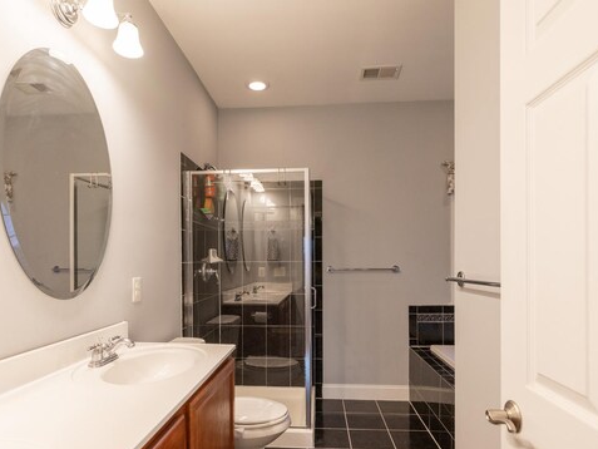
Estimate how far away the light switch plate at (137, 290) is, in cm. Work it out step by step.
Opposite edges: (136, 276), (136, 303)
Real size: about 13.3 cm
Size in pixels = 303 - 276 = 27 px
Focal length: about 380 px
Depth = focal length * real size / size in pixels = 380 * 13.3 / 27 = 187.2 cm
